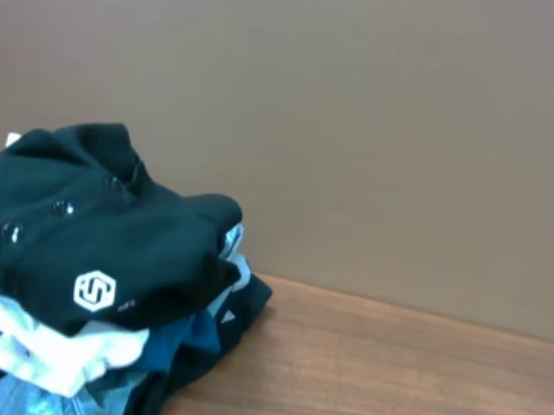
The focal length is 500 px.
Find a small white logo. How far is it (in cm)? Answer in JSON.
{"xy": [92, 284], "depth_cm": 29.0}
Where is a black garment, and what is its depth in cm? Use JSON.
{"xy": [55, 214], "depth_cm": 30.9}
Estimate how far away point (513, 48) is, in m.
0.505
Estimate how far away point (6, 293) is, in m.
0.293
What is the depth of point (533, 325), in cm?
67.7
